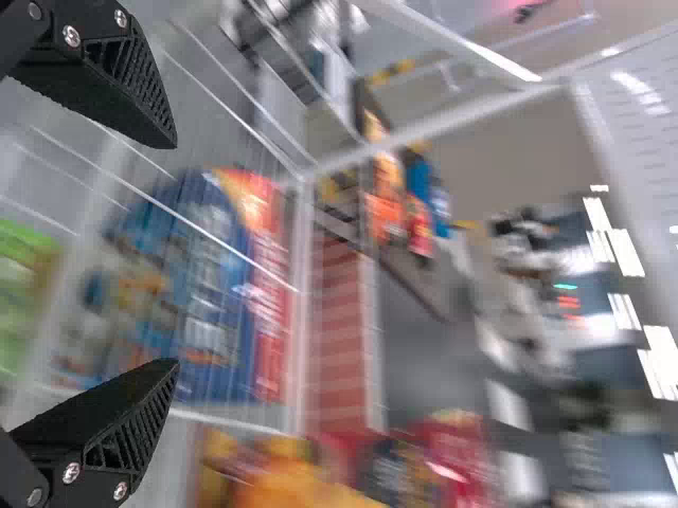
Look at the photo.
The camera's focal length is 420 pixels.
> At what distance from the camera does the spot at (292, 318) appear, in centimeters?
Around 49.7 centimetres.
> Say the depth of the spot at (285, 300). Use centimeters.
Approximately 49.7 centimetres.
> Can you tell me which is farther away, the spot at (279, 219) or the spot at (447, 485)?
My answer is the spot at (279, 219).
